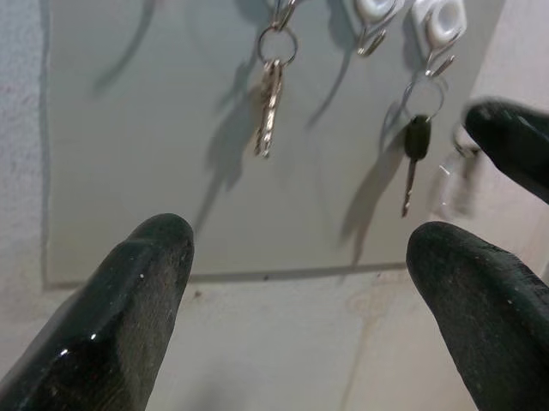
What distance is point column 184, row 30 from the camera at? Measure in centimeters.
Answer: Depth: 18.6cm.
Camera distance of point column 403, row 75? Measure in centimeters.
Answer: Looks like 25.3cm.
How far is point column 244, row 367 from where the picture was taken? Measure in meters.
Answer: 0.302m, roughly.
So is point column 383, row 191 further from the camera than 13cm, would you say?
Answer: yes
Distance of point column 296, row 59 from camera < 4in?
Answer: no
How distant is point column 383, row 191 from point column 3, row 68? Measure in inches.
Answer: Around 10.0in.
